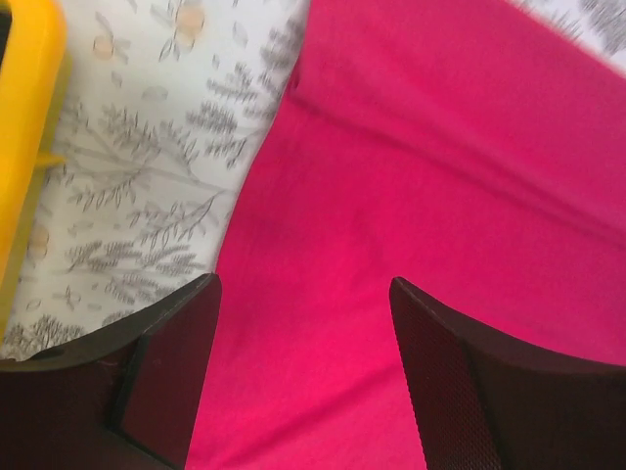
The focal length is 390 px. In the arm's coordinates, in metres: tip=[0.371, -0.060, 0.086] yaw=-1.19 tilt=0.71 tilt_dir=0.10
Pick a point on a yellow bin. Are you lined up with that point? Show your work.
Yellow bin: at (33, 31)
Spot straight below the gripper: (274, 246)
Error right in the picture ≈ -0.086 m
Error up in the picture ≈ 0.086 m
Picture right, in the arm's axes = (cos(yaw), sin(yaw)) = (cos(-1.19), sin(-1.19)) = (0.372, -0.928)
Picture up, in the arm's axes = (-sin(yaw), cos(yaw)) = (0.928, 0.372)
Move = error right × picture right + error up × picture up = -0.086 × (0.372, -0.928) + 0.086 × (0.928, 0.372) = (0.048, 0.112) m
New position = tip + move = (0.371, -0.060) + (0.048, 0.112) = (0.419, 0.052) m
Length of the move = √(0.048² + 0.112²) = 0.122 m
Lined up (within 0.02 m)? 0.122 ≥ 0.02, so no
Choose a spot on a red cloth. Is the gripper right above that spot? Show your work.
Red cloth: at (442, 152)
Spot straight below the gripper: (274, 246)
Error right in the picture ≈ 0.097 m
Error up in the picture ≈ 0.053 m
Picture right, in the arm's axes = (cos(yaw), sin(yaw)) = (cos(-1.19), sin(-1.19)) = (0.372, -0.928)
Picture up, in the arm's axes = (-sin(yaw), cos(yaw)) = (0.928, 0.372)
Move = error right × picture right + error up × picture up = 0.097 × (0.372, -0.928) + 0.053 × (0.928, 0.372) = (0.085, -0.070) m
New position = tip + move = (0.371, -0.060) + (0.085, -0.070) = (0.456, -0.130) m
Length of the move = √(0.085² + (-0.070)²) = 0.110 m
Lined up (within 0.02 m)? 0.110 ≥ 0.02, so no
